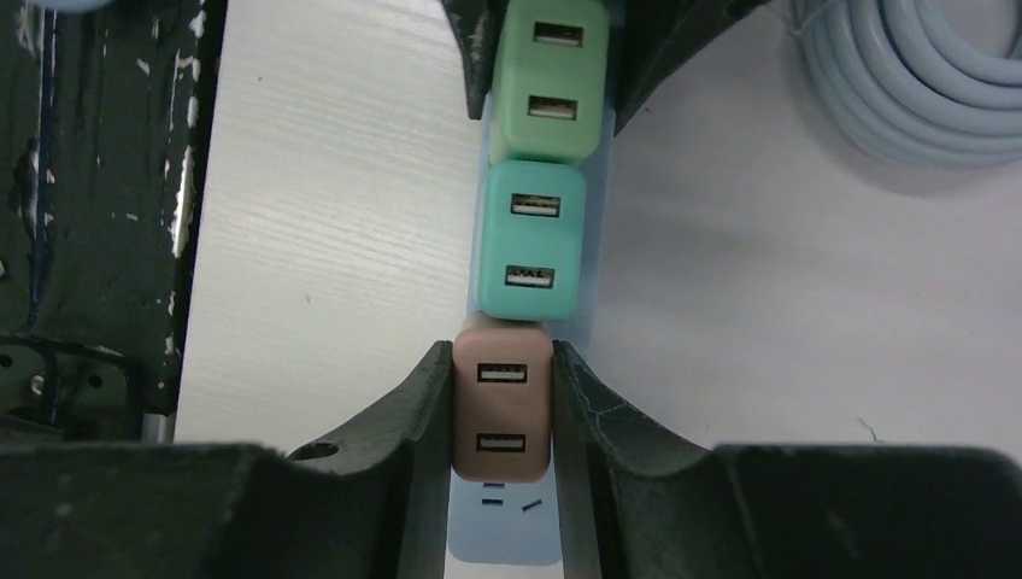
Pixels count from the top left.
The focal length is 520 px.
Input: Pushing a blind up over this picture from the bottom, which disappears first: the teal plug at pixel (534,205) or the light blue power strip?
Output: the light blue power strip
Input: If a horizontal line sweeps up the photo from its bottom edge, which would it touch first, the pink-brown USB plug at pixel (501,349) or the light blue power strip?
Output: the light blue power strip
